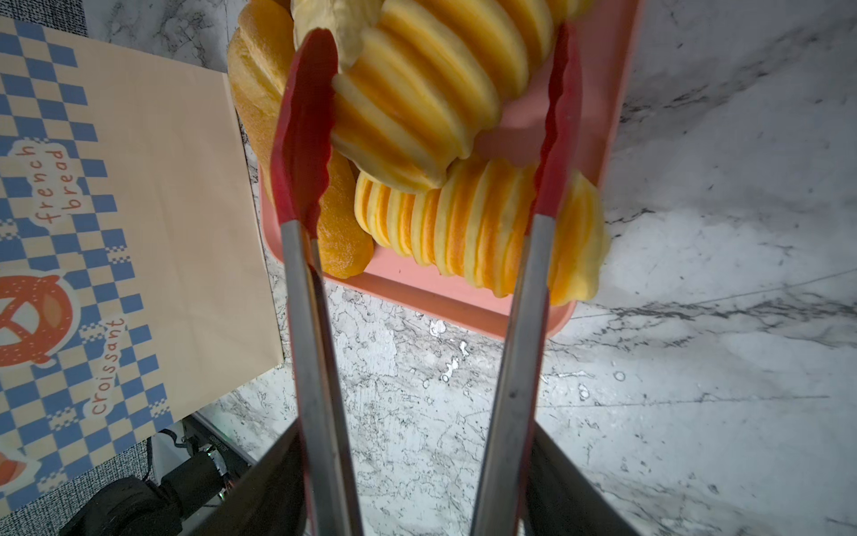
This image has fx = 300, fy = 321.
Prompt: Tell me which way the paper bag located at (138, 320) should move sideways to be centred in the frame. Format: JSON
Response: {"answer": "right"}

Prompt: If the paper bag located at (138, 320) stays put, which way does the pink tray located at (406, 283) go to reach it, right or left? Format: JSON
Response: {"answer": "left"}

Prompt: Would the fingertips stop short of the pink tray located at (406, 283) with the gripper advancing 3 inches? Format: JSON
Response: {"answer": true}

